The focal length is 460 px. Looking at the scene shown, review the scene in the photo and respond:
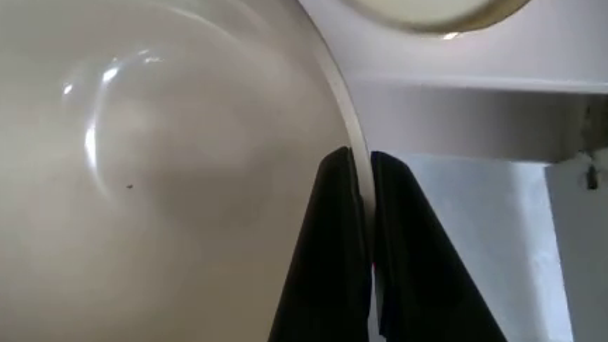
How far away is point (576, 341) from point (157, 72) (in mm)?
527

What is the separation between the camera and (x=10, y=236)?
16.7 cm

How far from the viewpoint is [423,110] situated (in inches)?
21.41

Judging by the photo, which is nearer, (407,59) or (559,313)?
(407,59)

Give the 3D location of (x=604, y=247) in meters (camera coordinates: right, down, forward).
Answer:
(0.285, 0.072, 0.413)

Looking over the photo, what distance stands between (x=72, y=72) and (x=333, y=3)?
0.179 metres

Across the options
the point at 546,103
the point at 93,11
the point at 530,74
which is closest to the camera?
the point at 93,11

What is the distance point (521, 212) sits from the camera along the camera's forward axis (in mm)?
631

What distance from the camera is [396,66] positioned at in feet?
0.942

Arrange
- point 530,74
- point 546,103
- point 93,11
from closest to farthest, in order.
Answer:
1. point 93,11
2. point 530,74
3. point 546,103

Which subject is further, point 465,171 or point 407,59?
point 465,171

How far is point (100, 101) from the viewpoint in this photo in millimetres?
179

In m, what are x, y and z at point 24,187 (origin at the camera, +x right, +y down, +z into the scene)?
(-0.102, 0.006, 0.172)

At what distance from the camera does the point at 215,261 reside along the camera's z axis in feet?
0.593

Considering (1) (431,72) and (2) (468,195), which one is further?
(2) (468,195)

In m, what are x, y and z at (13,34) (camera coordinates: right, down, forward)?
(-0.097, -0.046, 0.158)

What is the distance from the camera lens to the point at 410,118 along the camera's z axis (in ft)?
1.790

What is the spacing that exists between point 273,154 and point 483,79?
172 mm

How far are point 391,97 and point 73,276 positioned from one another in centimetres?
45.1

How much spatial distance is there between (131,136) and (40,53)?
41 millimetres

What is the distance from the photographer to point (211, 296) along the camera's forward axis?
17.5cm

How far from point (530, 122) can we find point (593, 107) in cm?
9.2

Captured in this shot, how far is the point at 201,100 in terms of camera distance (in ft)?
0.571
